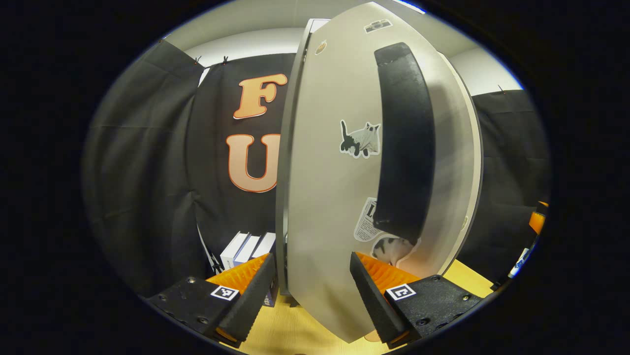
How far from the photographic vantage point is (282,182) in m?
0.261

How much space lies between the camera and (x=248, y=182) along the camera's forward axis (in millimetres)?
731

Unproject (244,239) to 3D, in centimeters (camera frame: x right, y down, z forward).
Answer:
(-20.5, 20.0, 40.2)

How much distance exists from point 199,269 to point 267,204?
2.148ft

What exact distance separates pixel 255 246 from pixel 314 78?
18.47 inches

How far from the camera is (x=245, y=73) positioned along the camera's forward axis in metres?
0.714

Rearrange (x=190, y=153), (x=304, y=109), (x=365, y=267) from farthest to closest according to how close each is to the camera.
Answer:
(x=190, y=153) → (x=304, y=109) → (x=365, y=267)

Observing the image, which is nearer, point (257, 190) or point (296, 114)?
point (296, 114)

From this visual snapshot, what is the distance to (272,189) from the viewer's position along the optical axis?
2.414ft

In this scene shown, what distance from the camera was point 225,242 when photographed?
0.733 metres

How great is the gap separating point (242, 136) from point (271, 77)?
1.457 ft

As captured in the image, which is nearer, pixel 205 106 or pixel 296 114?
pixel 296 114

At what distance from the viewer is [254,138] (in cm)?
71.2

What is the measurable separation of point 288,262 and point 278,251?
0.136 ft

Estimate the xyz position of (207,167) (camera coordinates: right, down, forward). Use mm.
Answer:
(-564, -73, 696)

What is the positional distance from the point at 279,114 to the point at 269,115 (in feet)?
0.159

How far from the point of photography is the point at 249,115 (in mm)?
704

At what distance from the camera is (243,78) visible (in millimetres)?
710

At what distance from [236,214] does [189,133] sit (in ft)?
1.896

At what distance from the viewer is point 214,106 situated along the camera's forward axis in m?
0.696

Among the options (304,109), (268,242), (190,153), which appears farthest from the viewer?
(190,153)

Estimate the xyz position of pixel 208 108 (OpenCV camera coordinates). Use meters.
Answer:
(-0.620, -0.475, 0.681)
